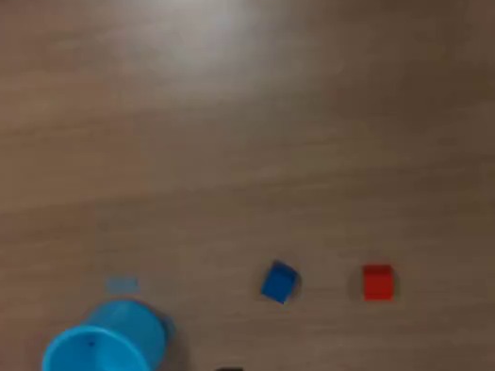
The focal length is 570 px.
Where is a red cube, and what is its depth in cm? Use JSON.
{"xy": [376, 282], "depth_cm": 52.5}
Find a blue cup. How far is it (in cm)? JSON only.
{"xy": [99, 364], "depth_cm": 58.1}
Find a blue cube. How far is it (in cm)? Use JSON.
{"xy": [278, 281], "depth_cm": 53.2}
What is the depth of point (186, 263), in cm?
56.1
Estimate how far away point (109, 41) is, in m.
0.52
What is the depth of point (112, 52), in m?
0.52
